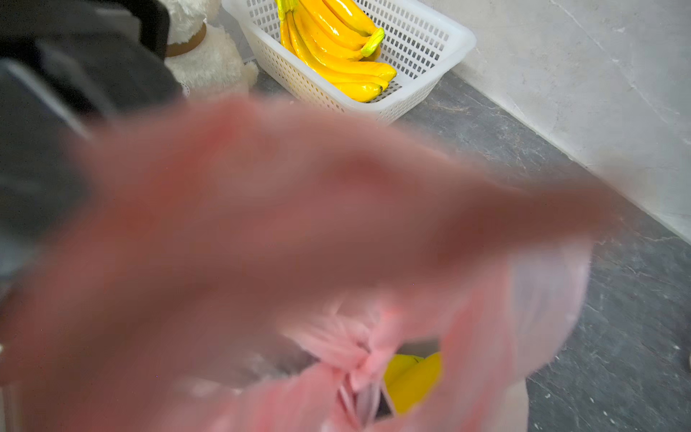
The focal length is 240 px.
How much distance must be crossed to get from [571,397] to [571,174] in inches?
12.10

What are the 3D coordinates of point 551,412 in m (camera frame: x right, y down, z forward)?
(0.222, 0.185, 0.245)

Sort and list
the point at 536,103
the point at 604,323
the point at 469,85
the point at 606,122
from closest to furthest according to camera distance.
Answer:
the point at 604,323 → the point at 606,122 → the point at 536,103 → the point at 469,85

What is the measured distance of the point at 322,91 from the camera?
0.31 meters

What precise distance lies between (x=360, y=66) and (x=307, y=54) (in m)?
0.09

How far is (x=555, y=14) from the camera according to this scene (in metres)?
0.37

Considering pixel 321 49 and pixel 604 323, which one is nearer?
pixel 604 323

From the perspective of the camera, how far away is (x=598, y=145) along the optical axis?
0.39 m

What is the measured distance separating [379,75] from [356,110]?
5.33 inches

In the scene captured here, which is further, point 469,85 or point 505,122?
point 469,85

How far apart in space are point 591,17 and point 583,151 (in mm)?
185

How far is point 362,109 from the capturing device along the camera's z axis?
288 millimetres

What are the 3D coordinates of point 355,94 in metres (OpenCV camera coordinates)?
(0.033, -0.170, 0.361)

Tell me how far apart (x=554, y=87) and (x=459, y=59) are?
20.1 cm

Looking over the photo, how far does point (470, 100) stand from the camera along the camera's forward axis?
459 millimetres

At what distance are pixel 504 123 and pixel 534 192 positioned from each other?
0.14 metres

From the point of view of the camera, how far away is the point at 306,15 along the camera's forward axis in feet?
1.33

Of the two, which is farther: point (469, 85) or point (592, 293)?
point (469, 85)

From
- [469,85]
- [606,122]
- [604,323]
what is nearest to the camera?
[604,323]

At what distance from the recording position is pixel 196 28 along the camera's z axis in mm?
284

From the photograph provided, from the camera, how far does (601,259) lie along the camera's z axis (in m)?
0.32

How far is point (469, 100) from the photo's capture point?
45.9cm

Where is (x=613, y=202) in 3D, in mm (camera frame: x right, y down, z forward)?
(426, -20, 367)
